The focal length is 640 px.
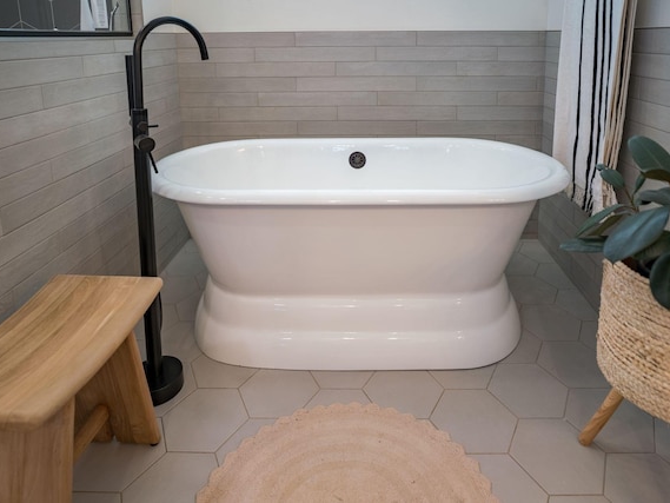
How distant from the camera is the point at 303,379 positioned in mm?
2326

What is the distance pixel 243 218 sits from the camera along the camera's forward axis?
7.24ft

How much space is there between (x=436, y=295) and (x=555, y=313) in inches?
28.2

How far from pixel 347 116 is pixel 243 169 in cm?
77

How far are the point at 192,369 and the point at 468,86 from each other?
81.9 inches

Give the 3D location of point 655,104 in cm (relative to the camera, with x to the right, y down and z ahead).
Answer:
(114, -52, 226)

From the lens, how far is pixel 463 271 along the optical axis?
7.62ft

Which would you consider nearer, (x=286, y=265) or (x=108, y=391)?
(x=108, y=391)

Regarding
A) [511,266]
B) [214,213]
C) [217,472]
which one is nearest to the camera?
[217,472]

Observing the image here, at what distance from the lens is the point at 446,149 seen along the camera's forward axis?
3.03 meters

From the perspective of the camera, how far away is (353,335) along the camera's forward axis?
7.85 ft

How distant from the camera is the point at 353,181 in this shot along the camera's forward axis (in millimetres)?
3085

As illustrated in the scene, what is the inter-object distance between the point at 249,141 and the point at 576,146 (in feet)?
4.83

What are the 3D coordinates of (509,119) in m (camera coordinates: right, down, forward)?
(0.95, -0.72, 3.47)

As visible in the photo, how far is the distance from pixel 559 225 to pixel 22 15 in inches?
101

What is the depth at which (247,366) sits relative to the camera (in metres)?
2.41

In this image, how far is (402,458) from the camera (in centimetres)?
188

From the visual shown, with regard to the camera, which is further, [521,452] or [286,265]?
[286,265]

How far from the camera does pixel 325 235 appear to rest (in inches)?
88.1

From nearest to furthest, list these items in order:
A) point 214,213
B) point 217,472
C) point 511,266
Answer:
point 217,472 → point 214,213 → point 511,266

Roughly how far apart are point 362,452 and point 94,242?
1.31 meters

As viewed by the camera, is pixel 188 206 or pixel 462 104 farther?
pixel 462 104

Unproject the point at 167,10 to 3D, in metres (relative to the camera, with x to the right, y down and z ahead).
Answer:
(-0.86, -1.24, 3.30)
